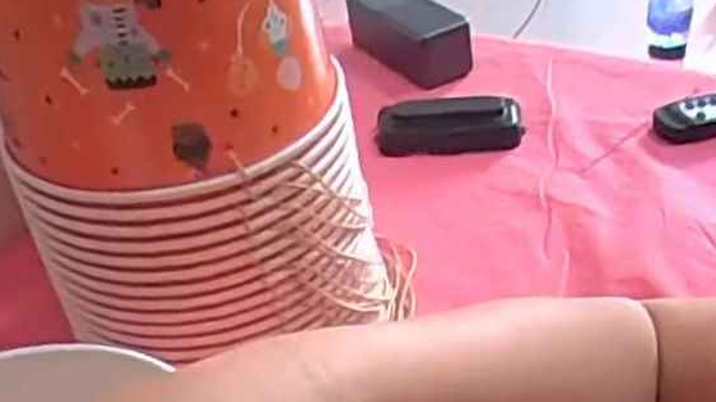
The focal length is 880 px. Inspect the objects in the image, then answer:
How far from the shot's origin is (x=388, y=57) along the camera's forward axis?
2.600 feet

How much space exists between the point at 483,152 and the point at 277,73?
0.315m

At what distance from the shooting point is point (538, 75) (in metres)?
0.740

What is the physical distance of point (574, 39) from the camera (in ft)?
7.367

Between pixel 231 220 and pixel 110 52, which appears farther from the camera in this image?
pixel 231 220

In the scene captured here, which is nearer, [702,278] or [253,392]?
[253,392]

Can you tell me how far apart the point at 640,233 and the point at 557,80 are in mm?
225

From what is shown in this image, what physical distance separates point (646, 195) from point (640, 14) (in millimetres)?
2002

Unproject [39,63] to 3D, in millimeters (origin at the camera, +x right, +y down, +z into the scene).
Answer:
(-123, -53, 348)

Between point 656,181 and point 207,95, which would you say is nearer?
point 207,95

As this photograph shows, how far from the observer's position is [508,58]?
771 mm

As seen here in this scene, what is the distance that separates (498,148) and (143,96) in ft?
1.195

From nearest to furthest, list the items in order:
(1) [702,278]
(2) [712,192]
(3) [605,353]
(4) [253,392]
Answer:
(4) [253,392] < (3) [605,353] < (1) [702,278] < (2) [712,192]

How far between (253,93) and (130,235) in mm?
81

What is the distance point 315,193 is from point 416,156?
270mm

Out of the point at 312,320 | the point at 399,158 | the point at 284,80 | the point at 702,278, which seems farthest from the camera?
the point at 399,158

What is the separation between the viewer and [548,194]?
23.01 inches

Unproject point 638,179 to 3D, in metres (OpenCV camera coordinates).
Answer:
(0.193, -0.015, 0.594)

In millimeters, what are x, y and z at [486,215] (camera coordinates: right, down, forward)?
(86, 9, 583)

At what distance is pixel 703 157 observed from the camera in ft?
1.994

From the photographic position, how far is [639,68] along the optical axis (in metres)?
0.724

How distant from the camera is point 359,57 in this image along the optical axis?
793 mm

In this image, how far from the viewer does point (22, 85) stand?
0.358 metres
